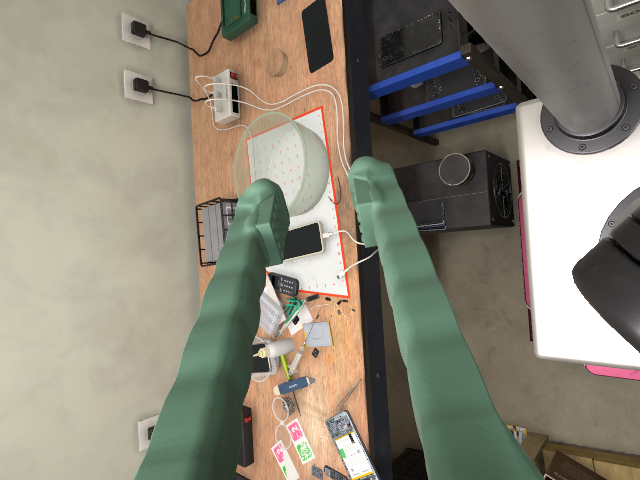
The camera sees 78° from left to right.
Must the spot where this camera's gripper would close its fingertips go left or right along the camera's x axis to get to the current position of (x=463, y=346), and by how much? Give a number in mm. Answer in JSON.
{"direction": "right", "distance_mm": 28}

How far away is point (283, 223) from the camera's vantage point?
0.164 m

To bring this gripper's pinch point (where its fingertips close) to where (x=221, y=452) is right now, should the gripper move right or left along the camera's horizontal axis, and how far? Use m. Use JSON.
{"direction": "left", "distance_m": 0.017}

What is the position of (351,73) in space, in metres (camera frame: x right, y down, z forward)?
(0.069, -0.367, 0.866)

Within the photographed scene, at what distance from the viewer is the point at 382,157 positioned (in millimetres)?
1630

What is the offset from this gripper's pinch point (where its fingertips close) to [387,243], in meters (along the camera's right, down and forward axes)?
(0.020, 0.020, -0.059)

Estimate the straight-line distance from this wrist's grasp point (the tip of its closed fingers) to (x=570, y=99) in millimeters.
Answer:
242

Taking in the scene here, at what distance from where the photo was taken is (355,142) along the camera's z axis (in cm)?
86.0

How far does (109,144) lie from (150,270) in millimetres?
375

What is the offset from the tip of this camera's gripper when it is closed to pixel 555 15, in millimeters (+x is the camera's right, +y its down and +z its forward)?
(116, -91, 20)

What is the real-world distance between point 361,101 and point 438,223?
489mm

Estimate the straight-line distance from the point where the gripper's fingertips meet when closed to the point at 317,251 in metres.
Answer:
0.724

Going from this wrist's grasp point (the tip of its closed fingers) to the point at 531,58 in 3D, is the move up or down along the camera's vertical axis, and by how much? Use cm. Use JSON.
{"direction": "up", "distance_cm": 8.5}

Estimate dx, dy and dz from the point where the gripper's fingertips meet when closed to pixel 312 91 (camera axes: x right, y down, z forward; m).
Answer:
(-0.017, -0.325, 0.738)

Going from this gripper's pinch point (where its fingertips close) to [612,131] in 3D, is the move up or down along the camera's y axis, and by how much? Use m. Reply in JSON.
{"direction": "up", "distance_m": 0.088}

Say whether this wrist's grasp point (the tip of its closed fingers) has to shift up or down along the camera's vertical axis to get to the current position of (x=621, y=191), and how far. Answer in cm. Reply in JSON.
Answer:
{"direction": "up", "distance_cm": 2.9}

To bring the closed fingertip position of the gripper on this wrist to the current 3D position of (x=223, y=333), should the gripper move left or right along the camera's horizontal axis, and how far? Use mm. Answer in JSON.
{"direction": "left", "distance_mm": 22}

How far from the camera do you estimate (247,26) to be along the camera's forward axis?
40.98 inches

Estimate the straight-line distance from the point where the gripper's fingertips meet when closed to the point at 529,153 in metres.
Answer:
0.368

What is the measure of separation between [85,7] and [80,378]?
99.9 cm
